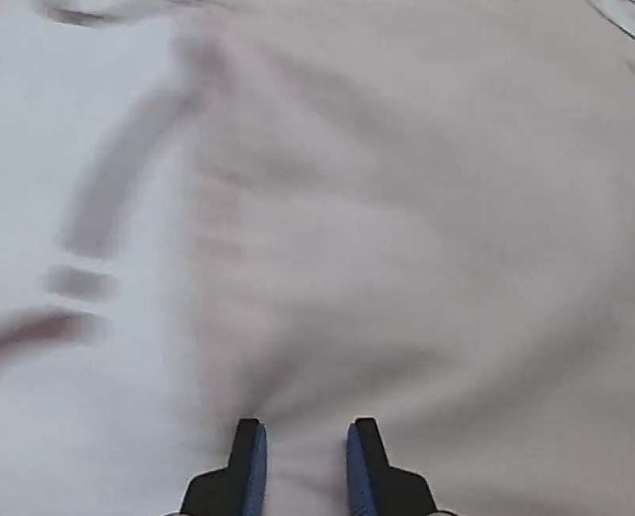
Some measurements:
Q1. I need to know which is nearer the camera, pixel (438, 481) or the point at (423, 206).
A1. Pixel (438, 481)

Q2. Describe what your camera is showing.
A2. My two gripper fingers point toward a wrinkled, pale beige-pink fabric, with a white surface bearing blurry grey and reddish-brown markings on the left.

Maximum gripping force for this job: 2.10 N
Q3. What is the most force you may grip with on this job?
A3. 2.10 N

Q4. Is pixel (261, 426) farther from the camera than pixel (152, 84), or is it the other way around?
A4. Pixel (152, 84)

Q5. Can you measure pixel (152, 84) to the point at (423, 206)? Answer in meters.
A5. 0.126 metres

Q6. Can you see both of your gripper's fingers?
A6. Yes, both fingers are in view.

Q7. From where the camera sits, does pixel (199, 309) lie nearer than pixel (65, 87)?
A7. Yes

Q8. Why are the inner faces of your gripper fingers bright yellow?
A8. They aren't yellow; they're blue.

